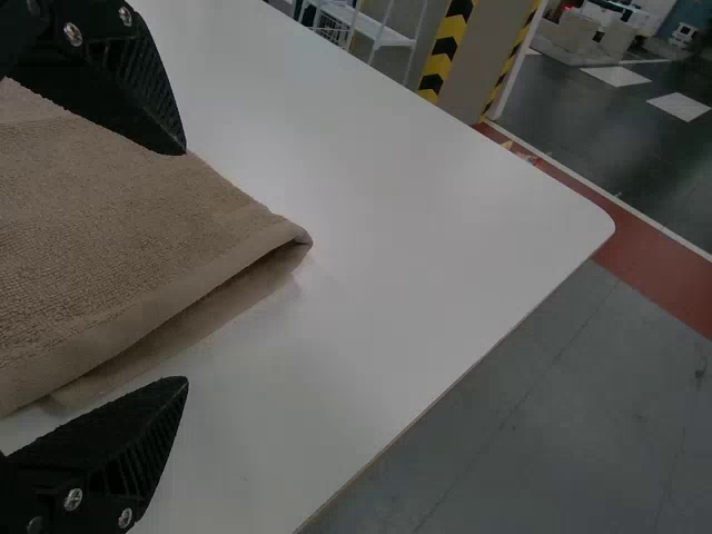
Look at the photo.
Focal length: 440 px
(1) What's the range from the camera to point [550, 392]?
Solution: 137.9 cm
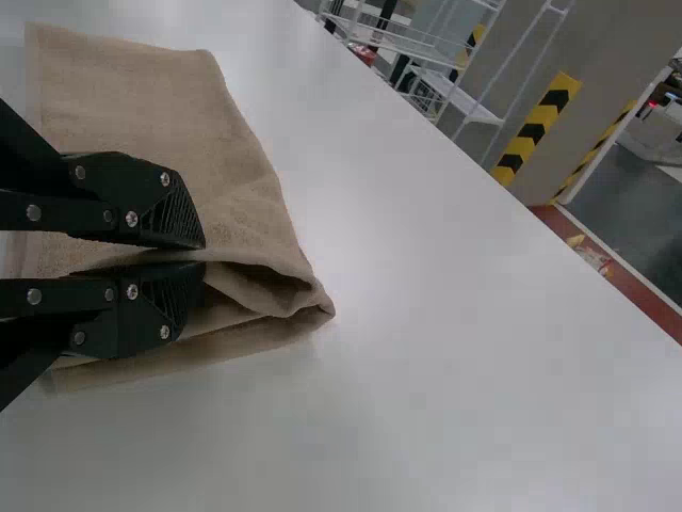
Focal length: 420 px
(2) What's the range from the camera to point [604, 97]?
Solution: 225.5 cm
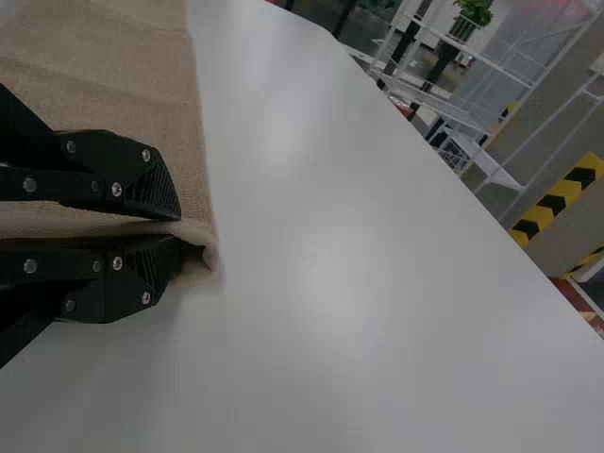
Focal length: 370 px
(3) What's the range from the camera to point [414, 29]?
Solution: 221.2 cm
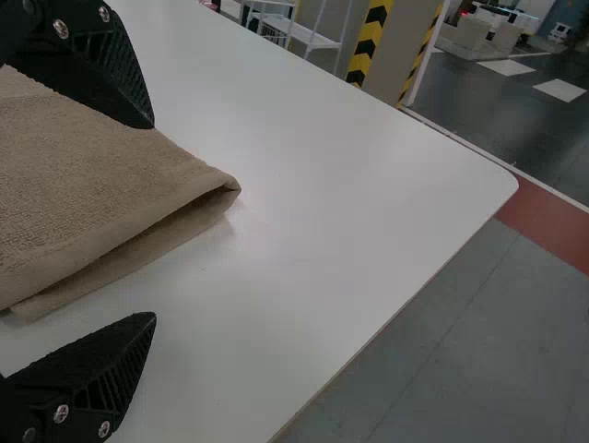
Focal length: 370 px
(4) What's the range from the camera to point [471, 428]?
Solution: 106.8 cm
